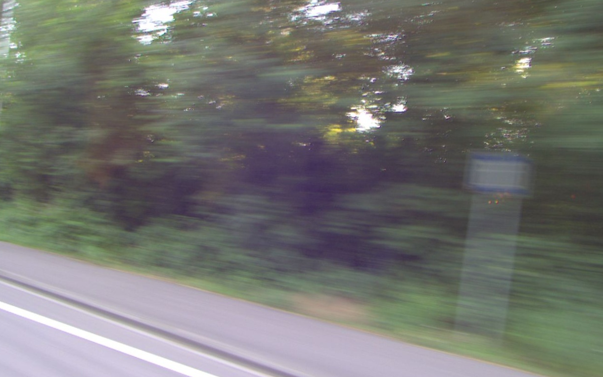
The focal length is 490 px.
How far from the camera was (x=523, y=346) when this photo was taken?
307 inches

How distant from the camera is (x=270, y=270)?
35.4 feet

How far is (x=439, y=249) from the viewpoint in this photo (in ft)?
31.5

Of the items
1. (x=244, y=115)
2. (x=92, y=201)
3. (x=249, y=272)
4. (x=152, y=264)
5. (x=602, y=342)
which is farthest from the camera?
(x=92, y=201)

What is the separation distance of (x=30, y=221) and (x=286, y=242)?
11.2m

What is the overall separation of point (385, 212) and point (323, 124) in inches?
85.8

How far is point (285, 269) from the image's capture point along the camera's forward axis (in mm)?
10614

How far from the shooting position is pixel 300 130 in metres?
10.4

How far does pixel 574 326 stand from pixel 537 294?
3.44 ft

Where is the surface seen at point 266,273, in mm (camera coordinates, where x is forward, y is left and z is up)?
(10678, 772, -1818)

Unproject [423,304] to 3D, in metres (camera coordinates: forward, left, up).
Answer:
(7.77, -1.95, -1.79)

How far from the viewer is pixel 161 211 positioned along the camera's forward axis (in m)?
15.1

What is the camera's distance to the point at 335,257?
1161 cm

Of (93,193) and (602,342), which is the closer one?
(602,342)

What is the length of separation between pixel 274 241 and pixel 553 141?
574cm

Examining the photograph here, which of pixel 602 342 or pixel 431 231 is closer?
pixel 602 342

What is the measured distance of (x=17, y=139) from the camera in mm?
17720

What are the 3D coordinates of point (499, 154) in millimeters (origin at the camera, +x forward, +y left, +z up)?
(8562, -3355, 546)

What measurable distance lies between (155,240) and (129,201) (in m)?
2.89

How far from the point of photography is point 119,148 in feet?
49.9

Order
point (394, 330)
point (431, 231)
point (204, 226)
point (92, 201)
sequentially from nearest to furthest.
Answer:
point (394, 330)
point (431, 231)
point (204, 226)
point (92, 201)

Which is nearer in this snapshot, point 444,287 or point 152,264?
point 444,287

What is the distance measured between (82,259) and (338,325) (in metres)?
8.13
